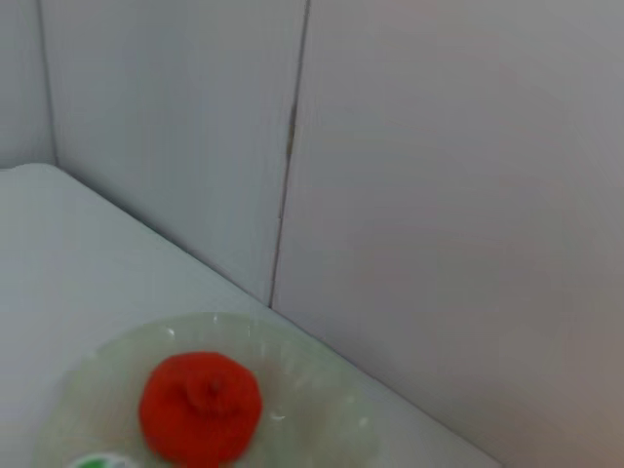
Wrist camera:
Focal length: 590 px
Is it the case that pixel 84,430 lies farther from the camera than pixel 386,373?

No.

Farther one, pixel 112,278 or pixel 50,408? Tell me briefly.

Pixel 112,278 is deeper.

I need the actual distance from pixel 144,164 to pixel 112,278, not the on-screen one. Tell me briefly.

About 12.7 cm.

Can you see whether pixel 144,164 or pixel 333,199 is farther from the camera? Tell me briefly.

Farther: pixel 144,164

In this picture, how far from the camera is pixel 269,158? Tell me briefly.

49.0 cm from the camera.

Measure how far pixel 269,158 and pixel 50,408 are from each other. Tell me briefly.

Approximately 25.0 cm.

